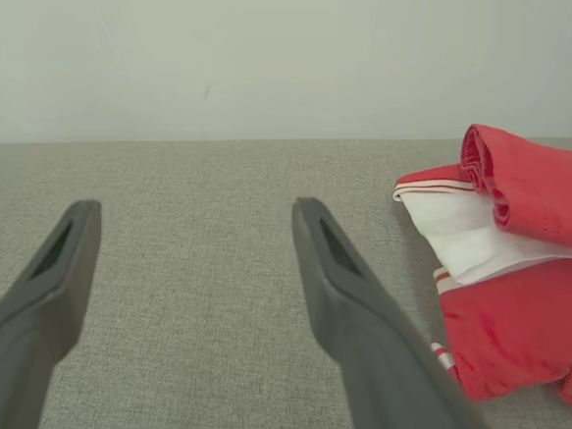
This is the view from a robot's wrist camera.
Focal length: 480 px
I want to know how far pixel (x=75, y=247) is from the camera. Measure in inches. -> 3.4in or so.
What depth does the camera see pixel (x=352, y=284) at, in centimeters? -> Somewhere near 8.4cm.
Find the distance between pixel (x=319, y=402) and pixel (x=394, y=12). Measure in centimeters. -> Looks like 40.9cm.
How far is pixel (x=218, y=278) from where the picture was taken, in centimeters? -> Pixel (x=218, y=278) sits about 28.4cm away.
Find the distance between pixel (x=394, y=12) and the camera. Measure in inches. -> 19.7in from the camera.
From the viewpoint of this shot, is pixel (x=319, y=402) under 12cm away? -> no
